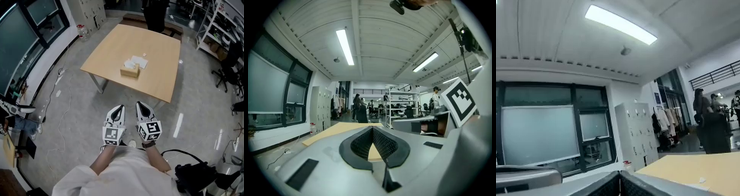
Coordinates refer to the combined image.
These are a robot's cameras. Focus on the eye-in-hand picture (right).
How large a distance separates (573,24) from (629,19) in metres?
0.885

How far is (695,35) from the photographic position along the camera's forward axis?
83.21 inches

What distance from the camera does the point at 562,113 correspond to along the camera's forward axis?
250.5 cm

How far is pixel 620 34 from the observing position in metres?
2.029

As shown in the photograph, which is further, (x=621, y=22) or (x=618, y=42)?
(x=618, y=42)

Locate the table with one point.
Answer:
[735, 178]

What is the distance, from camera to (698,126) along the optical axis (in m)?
1.139

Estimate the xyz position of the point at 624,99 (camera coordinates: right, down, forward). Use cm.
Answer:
(19.3, 4.1, 326.7)

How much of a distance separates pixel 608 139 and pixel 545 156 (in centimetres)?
155.0

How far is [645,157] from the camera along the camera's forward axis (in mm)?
2441

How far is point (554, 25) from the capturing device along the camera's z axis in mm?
1563

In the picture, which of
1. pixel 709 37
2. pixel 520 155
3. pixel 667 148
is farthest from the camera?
pixel 667 148

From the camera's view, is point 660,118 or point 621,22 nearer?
point 621,22

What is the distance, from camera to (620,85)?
3.337 metres

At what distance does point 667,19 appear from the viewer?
175.2cm

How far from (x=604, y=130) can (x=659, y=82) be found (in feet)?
10.933

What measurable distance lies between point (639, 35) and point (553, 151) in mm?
2715

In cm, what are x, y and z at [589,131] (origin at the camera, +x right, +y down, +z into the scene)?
(-71.5, 80.9, 269.6)
